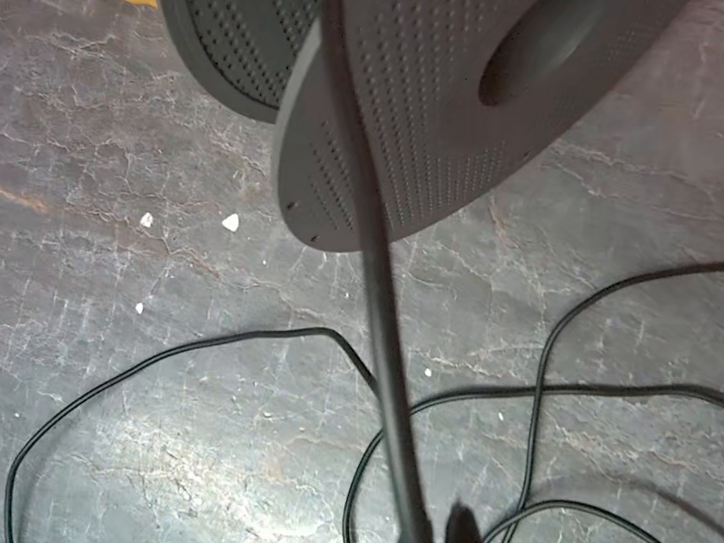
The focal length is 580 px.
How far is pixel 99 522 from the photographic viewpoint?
316mm

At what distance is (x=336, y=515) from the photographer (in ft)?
0.94

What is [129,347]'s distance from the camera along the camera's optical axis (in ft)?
1.06

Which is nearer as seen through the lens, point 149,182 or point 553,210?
point 553,210

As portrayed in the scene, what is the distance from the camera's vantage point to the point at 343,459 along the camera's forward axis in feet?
0.94

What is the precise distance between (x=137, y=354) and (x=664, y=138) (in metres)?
0.28

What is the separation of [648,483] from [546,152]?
148mm

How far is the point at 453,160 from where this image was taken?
7.51 inches

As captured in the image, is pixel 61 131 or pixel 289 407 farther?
pixel 61 131

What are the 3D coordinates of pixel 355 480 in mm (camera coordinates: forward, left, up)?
(282, 1, -90)

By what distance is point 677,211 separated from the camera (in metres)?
0.26

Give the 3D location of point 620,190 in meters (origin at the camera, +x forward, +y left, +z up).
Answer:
(0.264, -0.125, 0.036)

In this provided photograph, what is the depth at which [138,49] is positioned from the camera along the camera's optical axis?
34.1 centimetres

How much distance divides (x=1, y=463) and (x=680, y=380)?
0.34m

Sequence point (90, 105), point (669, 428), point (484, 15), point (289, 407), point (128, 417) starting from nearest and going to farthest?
point (484, 15), point (669, 428), point (289, 407), point (128, 417), point (90, 105)

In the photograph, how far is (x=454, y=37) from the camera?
0.459 feet

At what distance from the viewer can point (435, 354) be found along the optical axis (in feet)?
0.92

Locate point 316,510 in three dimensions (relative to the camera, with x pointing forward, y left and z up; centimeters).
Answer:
(28.8, 1.9, -10.4)

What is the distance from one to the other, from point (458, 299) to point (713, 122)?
5.75 inches

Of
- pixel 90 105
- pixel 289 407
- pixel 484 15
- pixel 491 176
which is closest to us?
pixel 484 15

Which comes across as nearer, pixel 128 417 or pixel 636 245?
pixel 636 245

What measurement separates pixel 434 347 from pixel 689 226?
0.13 metres

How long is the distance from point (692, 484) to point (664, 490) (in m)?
0.01
